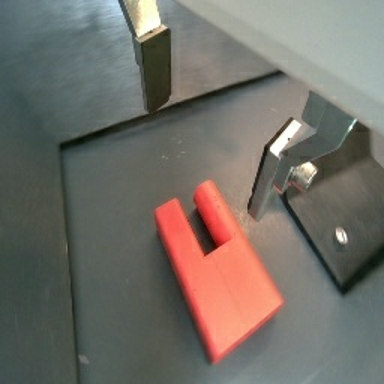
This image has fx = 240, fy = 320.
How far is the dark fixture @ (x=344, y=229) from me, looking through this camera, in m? 0.217
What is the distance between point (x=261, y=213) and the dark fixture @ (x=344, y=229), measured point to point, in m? 0.135
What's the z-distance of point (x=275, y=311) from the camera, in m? 0.168
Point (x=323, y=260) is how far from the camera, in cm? 20.5
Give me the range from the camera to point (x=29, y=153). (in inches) 8.8
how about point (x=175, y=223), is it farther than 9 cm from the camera yep
